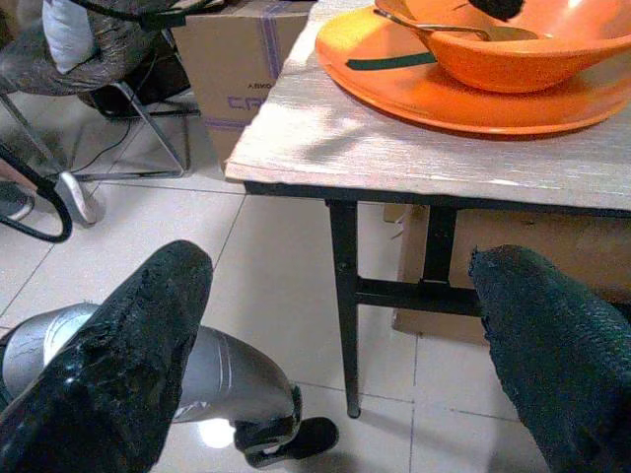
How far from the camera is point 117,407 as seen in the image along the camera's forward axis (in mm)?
60

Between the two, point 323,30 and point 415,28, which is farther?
point 323,30

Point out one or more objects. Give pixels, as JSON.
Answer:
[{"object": "thin metal utensil", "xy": [452, 29]}]

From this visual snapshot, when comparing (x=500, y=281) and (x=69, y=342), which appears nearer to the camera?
(x=69, y=342)

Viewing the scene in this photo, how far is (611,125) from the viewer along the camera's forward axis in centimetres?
23.9

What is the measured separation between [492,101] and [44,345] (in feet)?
1.18

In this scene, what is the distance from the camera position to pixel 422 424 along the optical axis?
0.75 m

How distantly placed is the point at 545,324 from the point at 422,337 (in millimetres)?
814

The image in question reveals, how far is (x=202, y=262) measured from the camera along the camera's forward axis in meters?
0.10

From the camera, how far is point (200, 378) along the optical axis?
1.164ft

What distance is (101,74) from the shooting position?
1.06 metres

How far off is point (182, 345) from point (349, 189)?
0.571 feet

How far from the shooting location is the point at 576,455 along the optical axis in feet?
0.21

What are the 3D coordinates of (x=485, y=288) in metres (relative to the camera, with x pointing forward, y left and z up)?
(0.094, -0.041, -0.013)

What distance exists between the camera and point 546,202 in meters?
0.21

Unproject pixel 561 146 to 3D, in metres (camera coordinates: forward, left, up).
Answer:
(0.234, -0.148, 0.051)

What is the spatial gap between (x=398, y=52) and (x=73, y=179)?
1.18m

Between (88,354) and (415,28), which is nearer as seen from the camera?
(88,354)
